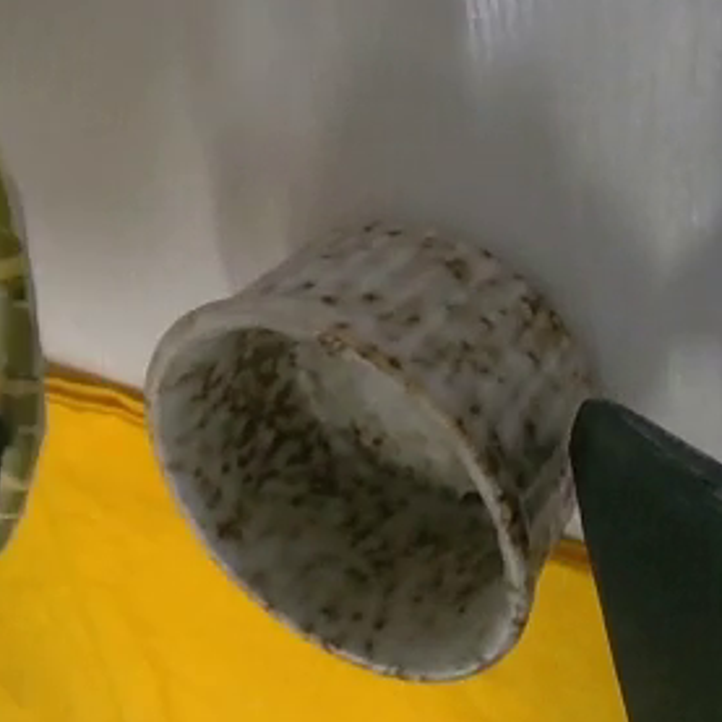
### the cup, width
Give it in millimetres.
I'd estimate 68 mm.

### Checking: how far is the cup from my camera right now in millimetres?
Roughly 186 mm.

